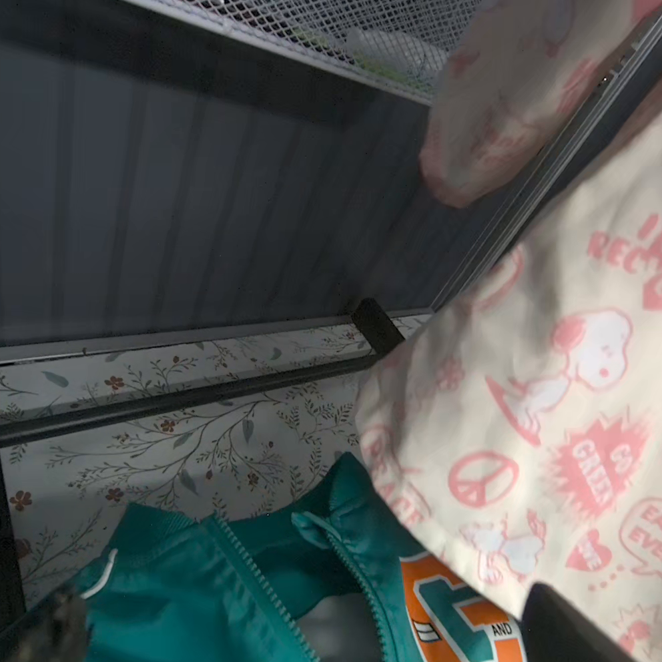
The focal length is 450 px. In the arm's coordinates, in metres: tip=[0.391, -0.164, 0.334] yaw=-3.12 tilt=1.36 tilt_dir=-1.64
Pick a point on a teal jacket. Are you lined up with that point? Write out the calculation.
Teal jacket: at (214, 644)
Where the gripper would land if it went straight down: below the picture
Gap right in the picture: about 0.013 m
Gap up in the picture: about 0.040 m
Picture right, in the arm's axes = (cos(yaw), sin(yaw)) = (cos(-3.12), sin(-3.12)) = (-1.000, -0.022)
Picture up, in the arm's axes = (-sin(yaw), cos(yaw)) = (0.022, -1.000)
Move = gap right * picture right + gap up * picture up = 0.013 * (-1.000, -0.022) + 0.040 * (0.022, -1.000) = (-0.012, -0.040) m
Target = tip + move = (0.391, -0.164) + (-0.012, -0.040) = (0.379, -0.204) m
Length of the move = sqrt((-0.012)^2 + (-0.040)^2) = 0.042 m
Lined up (within 0.02 m)? 0.042 >= 0.02, so no
